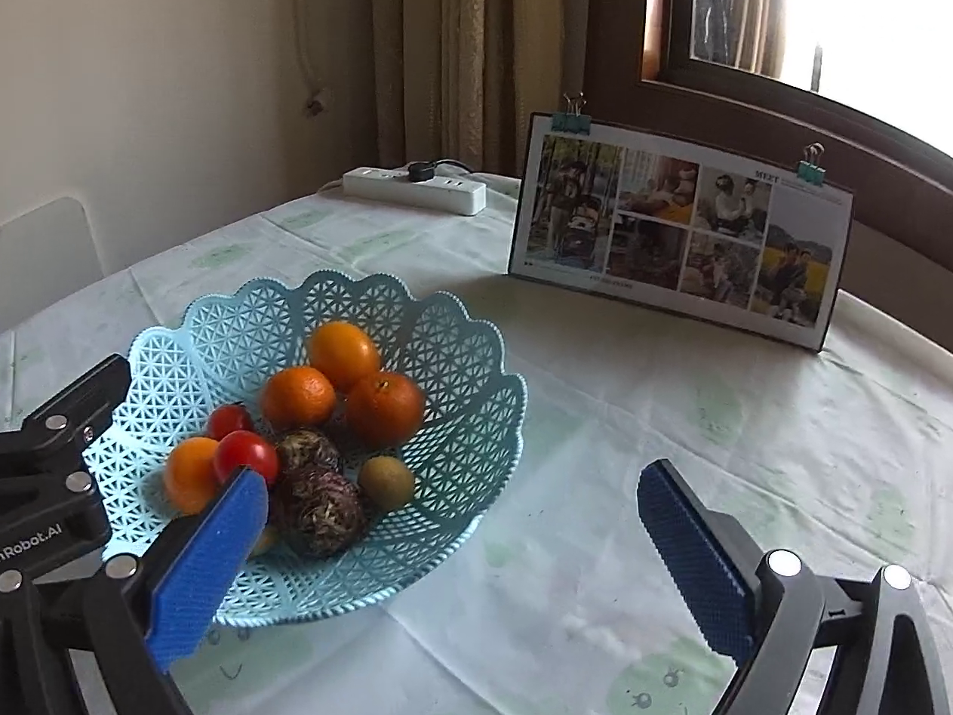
direction to move the small brown kiwi at (387,480) to reach the photo board at (684,237), left or right: right
The horizontal direction the photo board at (684,237) must move in the image to reach the light blue lattice basket at (457,365) is left.
Relative to the white power strip at (416,189), the light blue lattice basket at (457,365) in camera depth is closer.
Left/right direction to push the white power strip at (416,189) to the photo board at (684,237): right.
toward the white power strip at (416,189), the camera-relative depth direction for the small brown kiwi at (387,480): farther
Pushing the white power strip at (416,189) to the photo board at (684,237) moves it, in depth from the camera, closer
Sliding the white power strip at (416,189) over to the small brown kiwi at (387,480) would move it in the image in this vertical direction: down.
